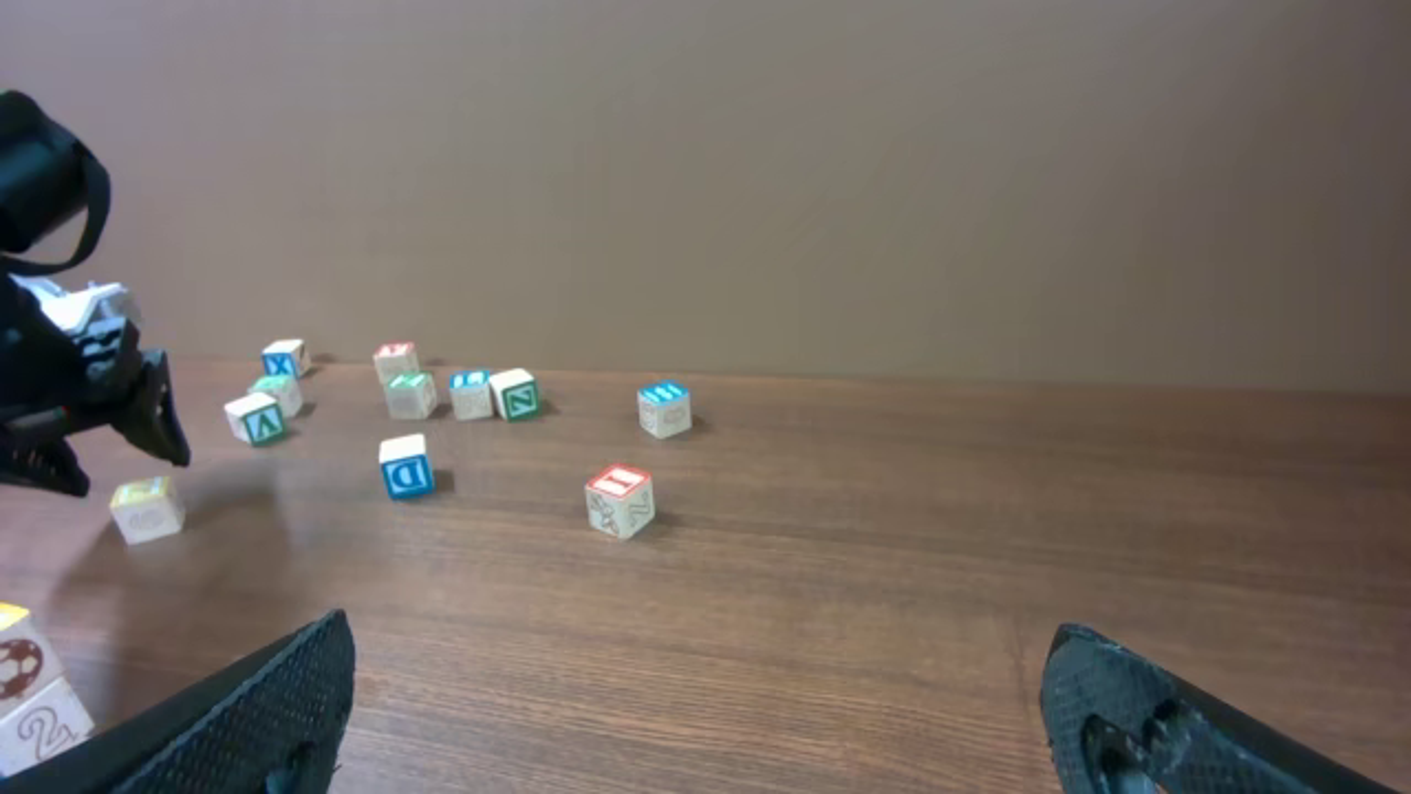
Let me know the depth of the blue-faced cube at (x=404, y=459). Answer in inches. No need to be exact.
Answer: ~19in
Does the pale cube at (x=620, y=488) measure wider than 2in across? True or false?
Answer: False
From where this photo was taken, how far away is the pale cube at (x=620, y=488) (inches)? No need to be exact.
Answer: ~17in
